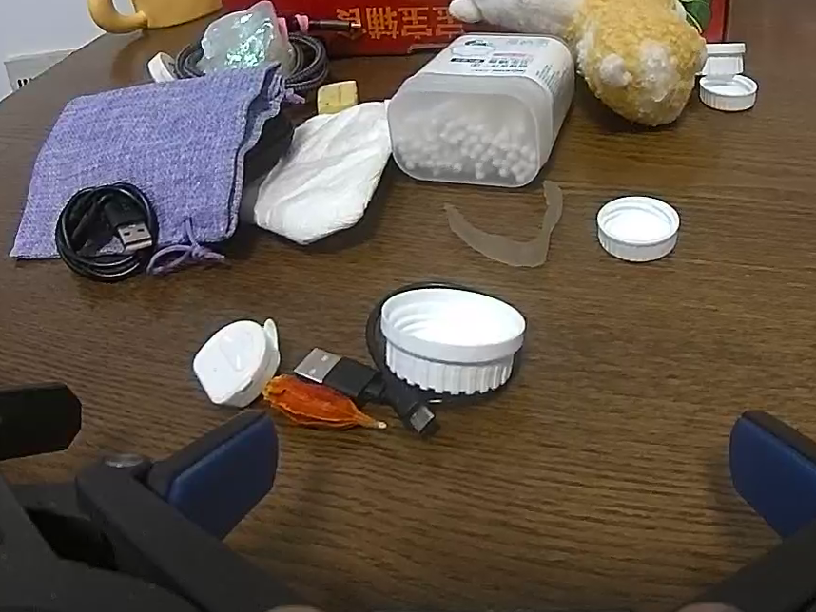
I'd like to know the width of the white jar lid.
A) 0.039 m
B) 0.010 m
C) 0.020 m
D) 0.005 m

A

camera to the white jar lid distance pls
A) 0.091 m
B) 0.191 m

B

